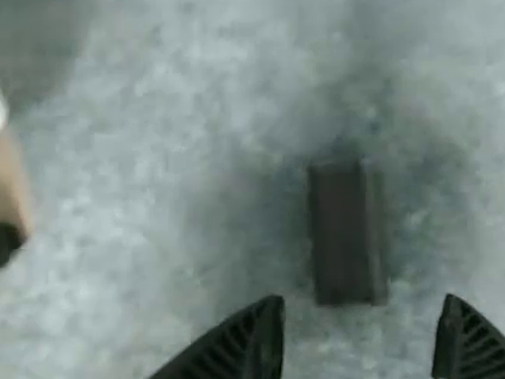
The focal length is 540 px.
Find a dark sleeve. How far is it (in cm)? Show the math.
Pixel: (345, 231)
Edges: (343, 159), (350, 303)
Size in the image = √((350 − 343)² + (303 − 159)²) = 144 px
Real size ≈ 3.5 cm
Distance from the camera = focal length × real size ÷ size in the image = 540 × 3.5 ÷ 144 = 13.1 cm
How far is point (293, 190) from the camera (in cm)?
13.8
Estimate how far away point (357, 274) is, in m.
0.13
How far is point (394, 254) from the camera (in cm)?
13.8
